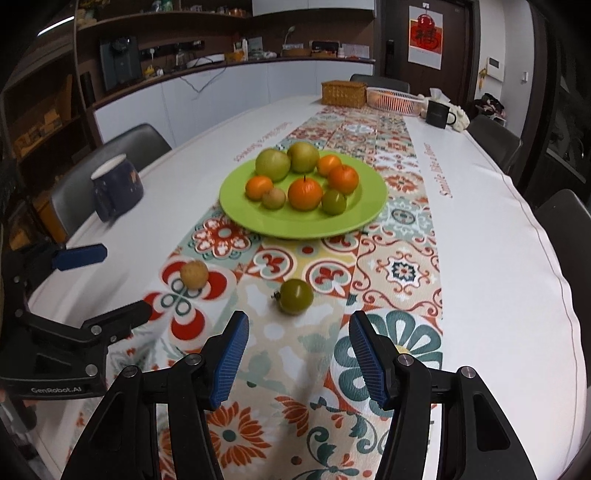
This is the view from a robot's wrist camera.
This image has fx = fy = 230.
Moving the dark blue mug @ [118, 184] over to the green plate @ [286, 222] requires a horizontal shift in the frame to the right.
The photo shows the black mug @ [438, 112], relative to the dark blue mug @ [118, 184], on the right.
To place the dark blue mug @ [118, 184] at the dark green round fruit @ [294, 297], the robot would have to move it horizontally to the right in the image.
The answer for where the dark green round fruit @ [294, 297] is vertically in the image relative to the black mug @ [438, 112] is down.
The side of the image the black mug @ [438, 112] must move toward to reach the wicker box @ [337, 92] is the left.
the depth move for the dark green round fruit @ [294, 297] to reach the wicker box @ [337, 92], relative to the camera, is farther
